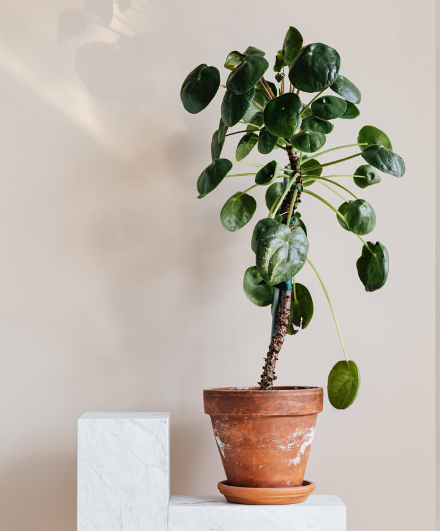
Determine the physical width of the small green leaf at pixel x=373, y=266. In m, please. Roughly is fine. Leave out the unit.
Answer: 0.05
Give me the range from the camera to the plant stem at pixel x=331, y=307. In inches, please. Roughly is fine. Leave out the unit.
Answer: 48
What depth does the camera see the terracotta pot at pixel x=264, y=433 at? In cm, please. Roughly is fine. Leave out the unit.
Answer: 114
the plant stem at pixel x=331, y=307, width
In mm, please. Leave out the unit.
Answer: 4
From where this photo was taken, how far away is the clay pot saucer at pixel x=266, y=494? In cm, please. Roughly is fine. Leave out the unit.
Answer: 113
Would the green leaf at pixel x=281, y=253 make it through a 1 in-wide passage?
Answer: no
